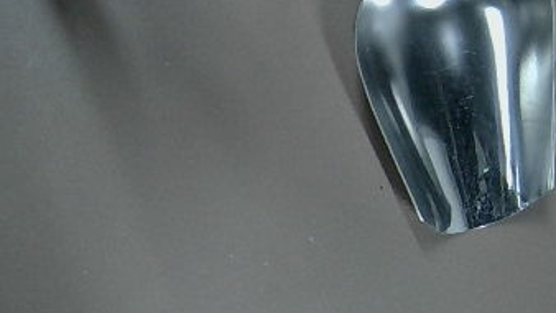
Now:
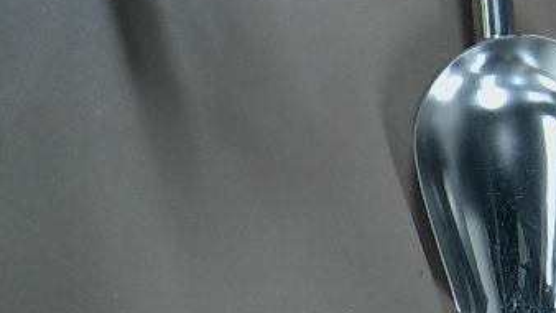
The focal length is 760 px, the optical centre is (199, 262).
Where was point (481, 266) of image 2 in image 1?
[440, 172]
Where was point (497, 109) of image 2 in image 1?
[438, 7]
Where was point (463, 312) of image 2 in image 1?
[426, 221]
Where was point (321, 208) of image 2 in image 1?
[272, 134]
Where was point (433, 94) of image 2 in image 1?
[370, 0]
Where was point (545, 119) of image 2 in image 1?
[488, 11]
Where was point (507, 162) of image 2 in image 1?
[455, 62]
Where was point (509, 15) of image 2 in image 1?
out of view
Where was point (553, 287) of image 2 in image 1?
[514, 185]
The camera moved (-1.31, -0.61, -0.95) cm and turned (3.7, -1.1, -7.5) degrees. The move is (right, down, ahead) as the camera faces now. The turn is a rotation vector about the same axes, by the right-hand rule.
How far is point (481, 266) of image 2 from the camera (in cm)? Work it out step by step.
In image 1: (440, 172)
Lens distortion: small
Corrected for the turn = (440, 172) rotated by (-3.7, 1.1, 7.5) degrees = (462, 254)
Shift in x = 462 − 481 = -19 px
Pixels from centre = 462 − 199 = 263 px
Depth = (focal length × move right − pixels from centre × move ahead) / shift = (760 × (-1.31) − 263 × (-0.95)) / (-19) = (-995.6 − (-249.85)) / (-19) = -745.75 / (-19) = 39.2 cm
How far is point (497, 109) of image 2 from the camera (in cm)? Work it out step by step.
In image 1: (438, 7)
Lens distortion: small
Corrected for the turn = (438, 7) rotated by (-3.7, 1.1, 7.5) degrees = (477, 93)
Shift in x = 477 − 497 = -20 px
Pixels from centre = 477 − 199 = 278 px
Depth = (focal length × move right − pixels from centre × move ahead) / shift = (760 × (-1.31) − 278 × (-0.95)) / (-20) = (-995.6 − (-264.1)) / (-20) = -731.5 / (-20) = 36.6 cm
